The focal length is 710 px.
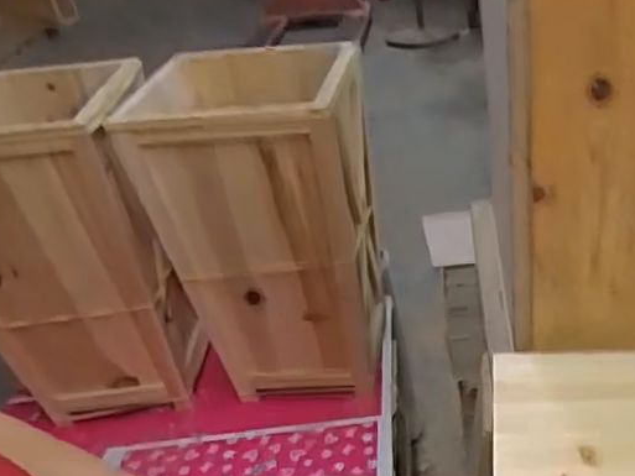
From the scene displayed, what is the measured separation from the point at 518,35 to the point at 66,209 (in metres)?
0.611

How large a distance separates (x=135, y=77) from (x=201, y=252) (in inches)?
10.34

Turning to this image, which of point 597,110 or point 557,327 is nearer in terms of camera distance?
point 597,110

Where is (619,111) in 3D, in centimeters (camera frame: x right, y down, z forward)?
(23.9, -10.1, 55.1)

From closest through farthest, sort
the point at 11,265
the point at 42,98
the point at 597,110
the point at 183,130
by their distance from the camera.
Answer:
the point at 597,110 → the point at 183,130 → the point at 11,265 → the point at 42,98

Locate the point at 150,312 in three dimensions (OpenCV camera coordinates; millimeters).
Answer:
(-215, 107, 1037)

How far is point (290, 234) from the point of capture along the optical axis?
0.934 m

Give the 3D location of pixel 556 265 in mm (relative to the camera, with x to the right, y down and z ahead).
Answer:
(218, 23, 629)

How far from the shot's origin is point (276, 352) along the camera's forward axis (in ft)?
3.464

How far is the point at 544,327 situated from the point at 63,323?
670 millimetres

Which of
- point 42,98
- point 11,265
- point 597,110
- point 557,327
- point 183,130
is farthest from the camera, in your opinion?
point 42,98

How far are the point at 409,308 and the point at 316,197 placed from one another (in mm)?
1206

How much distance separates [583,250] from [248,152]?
16.70 inches

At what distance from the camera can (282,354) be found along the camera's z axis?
41.56 inches

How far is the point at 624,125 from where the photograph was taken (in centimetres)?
55.7

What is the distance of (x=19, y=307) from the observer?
1032 mm

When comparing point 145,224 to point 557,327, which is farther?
point 145,224

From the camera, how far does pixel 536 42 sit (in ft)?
1.738

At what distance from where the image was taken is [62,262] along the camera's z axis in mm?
991

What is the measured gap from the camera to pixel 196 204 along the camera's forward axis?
3.067 feet

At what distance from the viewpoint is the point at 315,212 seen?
91.3 cm

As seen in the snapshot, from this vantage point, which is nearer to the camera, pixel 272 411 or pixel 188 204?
pixel 188 204

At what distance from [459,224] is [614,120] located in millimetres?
659
